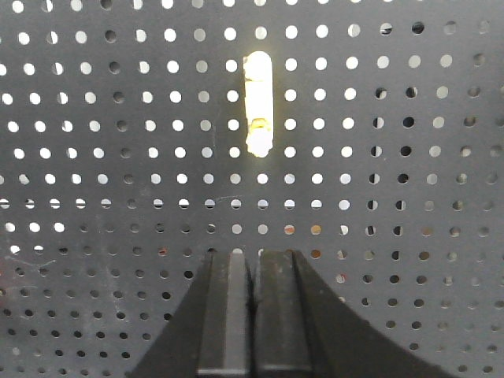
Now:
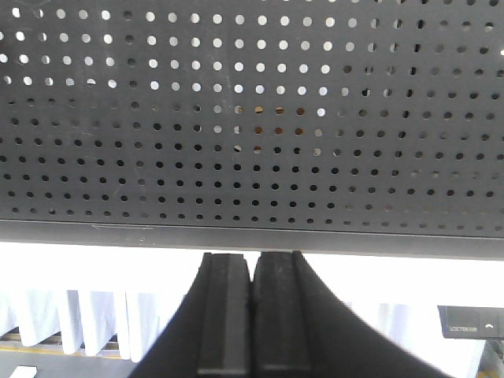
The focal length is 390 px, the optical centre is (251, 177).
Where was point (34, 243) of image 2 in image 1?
out of view
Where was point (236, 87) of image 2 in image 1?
hidden
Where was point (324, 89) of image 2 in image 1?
hidden
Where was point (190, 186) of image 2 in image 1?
out of view
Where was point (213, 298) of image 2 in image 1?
on the gripper
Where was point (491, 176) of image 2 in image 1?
out of view
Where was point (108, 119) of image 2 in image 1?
[117, 359]
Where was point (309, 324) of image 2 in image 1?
on the gripper
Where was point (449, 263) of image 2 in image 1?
out of view
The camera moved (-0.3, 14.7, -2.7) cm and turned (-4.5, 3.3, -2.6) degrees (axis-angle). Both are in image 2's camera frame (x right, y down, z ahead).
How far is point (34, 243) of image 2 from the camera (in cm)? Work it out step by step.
Match in image 1: out of view, so can't triangulate
Depth by eye ≈ 35.0 cm
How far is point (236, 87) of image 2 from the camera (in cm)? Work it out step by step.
Match in image 1: hidden, so can't triangulate
Depth by eye ≈ 29.5 cm
